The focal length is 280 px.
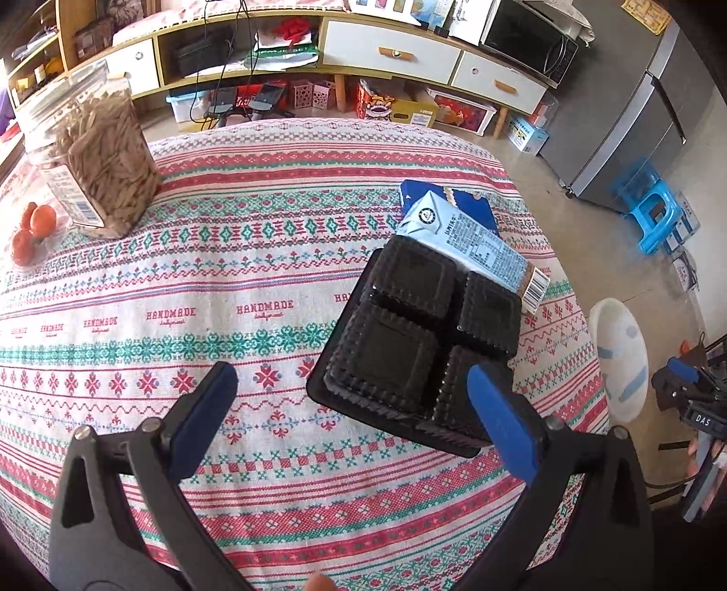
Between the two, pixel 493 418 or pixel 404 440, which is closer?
pixel 493 418

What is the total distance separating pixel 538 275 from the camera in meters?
0.170

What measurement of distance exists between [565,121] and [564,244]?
2.224 ft

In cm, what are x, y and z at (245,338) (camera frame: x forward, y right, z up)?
(17.3, -7.0, -3.5)

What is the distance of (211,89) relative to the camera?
678 mm

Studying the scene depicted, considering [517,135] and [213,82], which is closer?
[213,82]

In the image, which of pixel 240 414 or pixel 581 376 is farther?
pixel 581 376

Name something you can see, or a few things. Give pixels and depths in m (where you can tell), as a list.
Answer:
- dark blue box (473, 209)
- light blue carton (473, 249): 0.167 m
- upturned black four-cell plastic tray (409, 332): 0.134 m
- patterned tablecloth (227, 282): 0.188 m

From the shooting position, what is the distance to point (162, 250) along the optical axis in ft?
0.597

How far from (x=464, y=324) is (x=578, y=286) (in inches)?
35.36

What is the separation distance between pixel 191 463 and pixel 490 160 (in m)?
0.450

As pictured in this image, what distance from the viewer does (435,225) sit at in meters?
0.165

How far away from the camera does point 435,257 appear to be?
0.532ft

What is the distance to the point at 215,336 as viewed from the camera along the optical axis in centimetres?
16.7

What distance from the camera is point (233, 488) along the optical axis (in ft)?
0.404

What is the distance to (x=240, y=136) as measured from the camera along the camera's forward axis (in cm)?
26.3

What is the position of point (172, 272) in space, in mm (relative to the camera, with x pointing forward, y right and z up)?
(177, -133, 10)

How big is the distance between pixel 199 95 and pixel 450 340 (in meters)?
1.029
